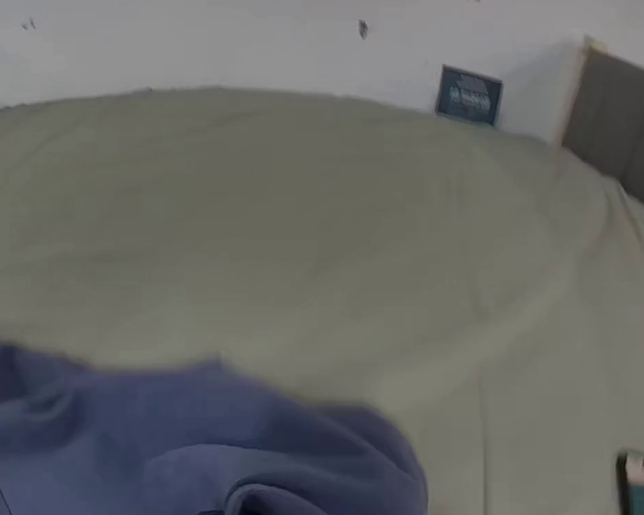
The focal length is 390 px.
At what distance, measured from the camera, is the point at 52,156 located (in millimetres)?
526

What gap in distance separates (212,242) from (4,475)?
26.1cm

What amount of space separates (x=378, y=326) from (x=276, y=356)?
0.083m

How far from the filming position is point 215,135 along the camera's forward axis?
0.603 metres

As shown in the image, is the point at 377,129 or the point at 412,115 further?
the point at 412,115

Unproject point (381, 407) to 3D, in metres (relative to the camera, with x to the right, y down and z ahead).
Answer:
(0.041, 0.092, 0.234)

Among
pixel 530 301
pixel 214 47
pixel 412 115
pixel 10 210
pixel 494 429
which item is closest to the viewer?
pixel 494 429

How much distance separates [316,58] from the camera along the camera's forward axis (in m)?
0.996

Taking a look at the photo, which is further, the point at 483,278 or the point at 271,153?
the point at 271,153

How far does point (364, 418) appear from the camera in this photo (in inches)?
8.55

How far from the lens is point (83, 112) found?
75.9 cm

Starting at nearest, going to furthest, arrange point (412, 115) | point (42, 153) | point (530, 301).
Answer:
point (530, 301)
point (42, 153)
point (412, 115)

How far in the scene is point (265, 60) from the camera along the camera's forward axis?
3.277 feet

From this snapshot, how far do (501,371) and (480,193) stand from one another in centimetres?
31.7

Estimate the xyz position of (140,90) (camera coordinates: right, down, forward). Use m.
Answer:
(-0.496, -0.522, 1.024)

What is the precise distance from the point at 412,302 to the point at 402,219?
13.5 cm

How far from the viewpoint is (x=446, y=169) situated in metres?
0.582

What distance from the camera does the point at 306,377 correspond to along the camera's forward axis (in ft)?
0.797

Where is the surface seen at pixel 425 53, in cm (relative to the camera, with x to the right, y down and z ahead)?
(29.7, -55.5, 97.6)

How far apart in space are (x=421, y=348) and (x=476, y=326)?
6.3 cm

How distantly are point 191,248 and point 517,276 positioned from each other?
1.050 ft

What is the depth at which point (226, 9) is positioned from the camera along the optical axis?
915mm

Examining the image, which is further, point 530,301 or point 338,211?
point 338,211
